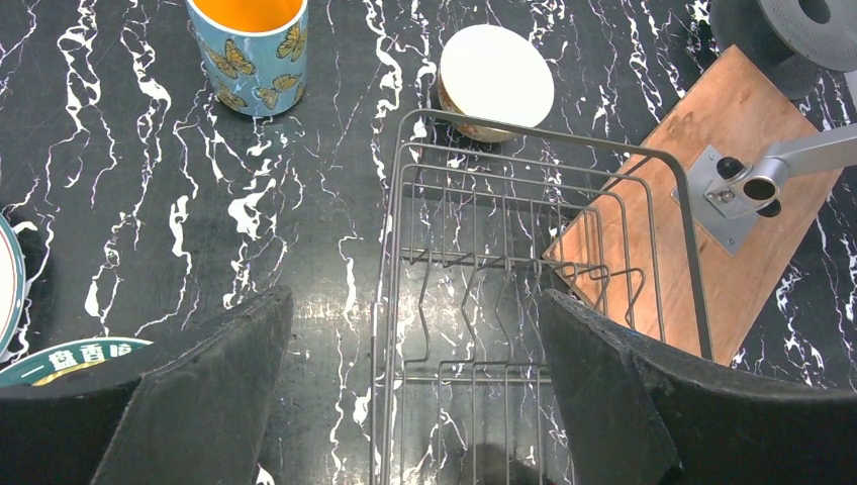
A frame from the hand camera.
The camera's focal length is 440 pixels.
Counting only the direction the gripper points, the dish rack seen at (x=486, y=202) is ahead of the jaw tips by 23.6 centimeters.
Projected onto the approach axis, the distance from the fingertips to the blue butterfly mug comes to 24.4 centimeters.
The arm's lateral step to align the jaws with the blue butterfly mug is 13.9 centimeters to the left.
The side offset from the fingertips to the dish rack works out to 6.9 centimeters to the right.
